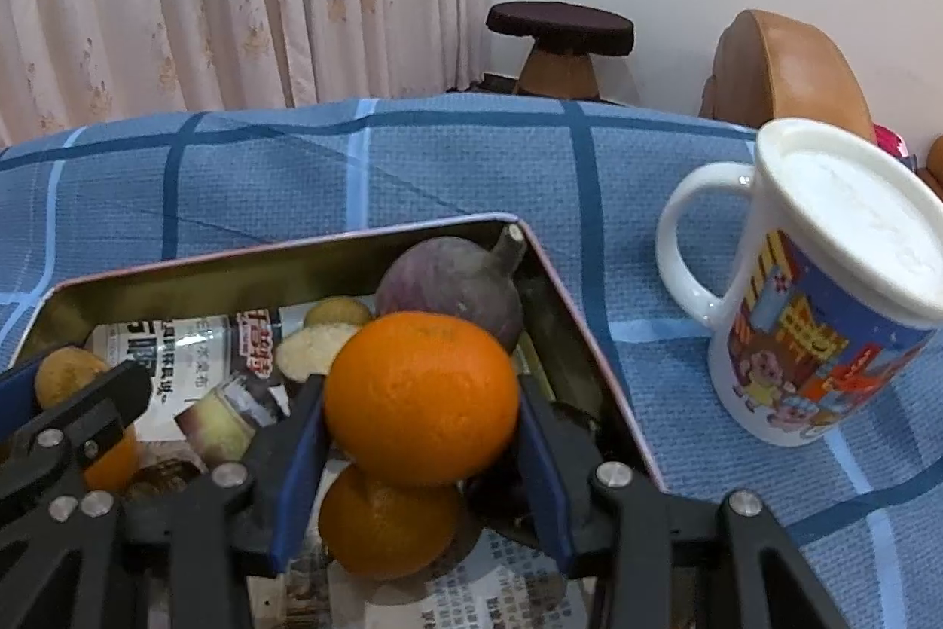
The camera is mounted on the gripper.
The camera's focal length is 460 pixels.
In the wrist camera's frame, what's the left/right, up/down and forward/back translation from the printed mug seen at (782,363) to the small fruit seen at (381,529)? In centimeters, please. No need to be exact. 13 cm left, 3 cm down, 1 cm back
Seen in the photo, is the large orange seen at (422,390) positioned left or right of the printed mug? left
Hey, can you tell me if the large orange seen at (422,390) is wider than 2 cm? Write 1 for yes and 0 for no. 1
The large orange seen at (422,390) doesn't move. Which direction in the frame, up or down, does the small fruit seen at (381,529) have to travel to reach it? up
